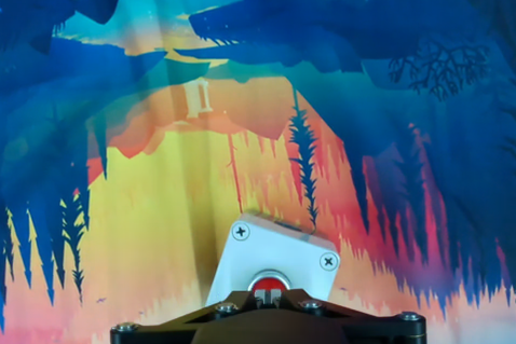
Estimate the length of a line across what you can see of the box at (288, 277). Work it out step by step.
True size ≈ 7.3 cm
Endpoints: (221, 255), (330, 291)
Apparent size = √((330 - 221)² + (291 - 255)²) = 115 px
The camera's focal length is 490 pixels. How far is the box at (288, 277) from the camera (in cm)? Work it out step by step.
Distance = focal length · true size / apparent size = 490 · 7.3 / 115 = 31.1 cm
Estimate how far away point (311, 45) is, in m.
0.388
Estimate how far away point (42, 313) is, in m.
0.400
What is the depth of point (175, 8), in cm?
39.0
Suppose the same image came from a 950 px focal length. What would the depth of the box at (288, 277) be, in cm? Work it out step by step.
Distance = focal length · true size / apparent size = 950 · 7.3 / 115 = 60.3 cm
